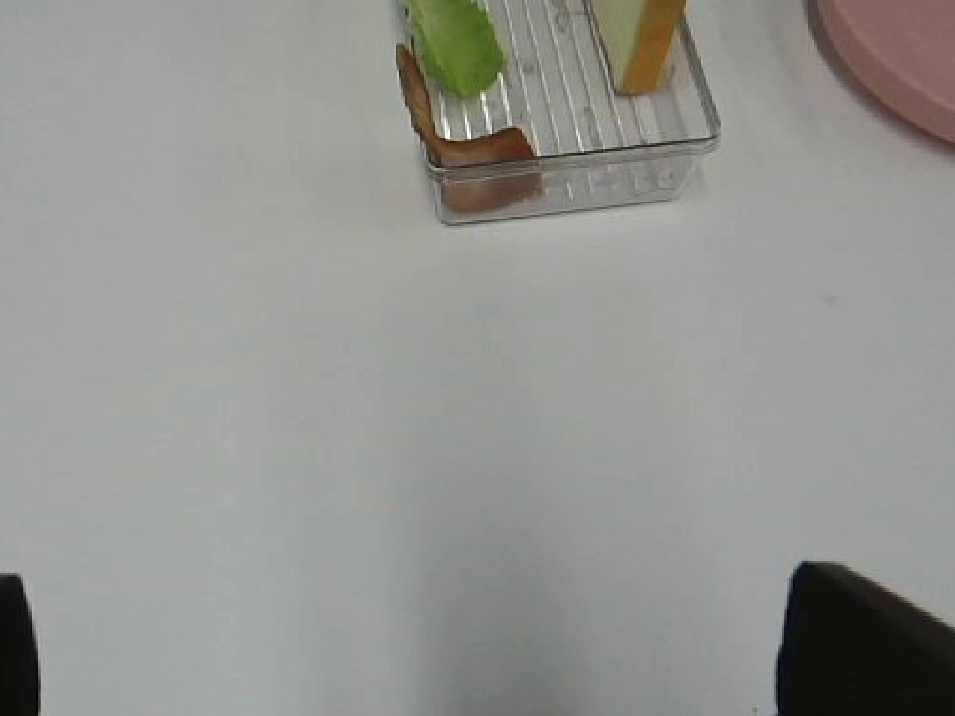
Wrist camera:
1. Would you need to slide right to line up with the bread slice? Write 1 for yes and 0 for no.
1
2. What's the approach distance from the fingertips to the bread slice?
Something like 36.3 centimeters.
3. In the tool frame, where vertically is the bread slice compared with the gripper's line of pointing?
Approximately 8.2 centimeters up.
